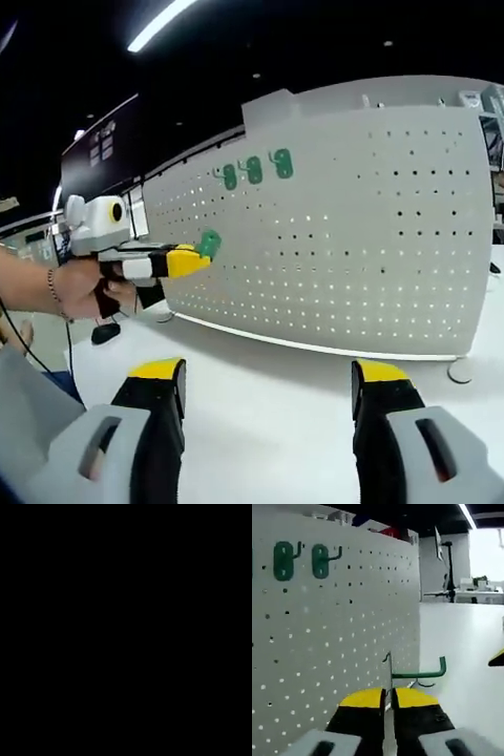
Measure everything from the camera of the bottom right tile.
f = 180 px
1. Is the distance from the camera to the pegboard at (266,677) greater than the distance to the spot at (480,529)? Return a boolean.
false
2. Depth-wise, how much farther is the spot at (473,597) than the spot at (434,594) in cm? Digits only.
135
3. How much distance separates the camera from the spot at (299,550) in cm? Digits only.
18
4. What's the distance to the spot at (318,637) from the camera position in cm? Digits only.
23
5. Range to the spot at (278,520) in cm? Digits only.
15
6. Tell me how far into the scene the spot at (260,615) sits, measured from the camera. I need it in cm. Digits only.
16
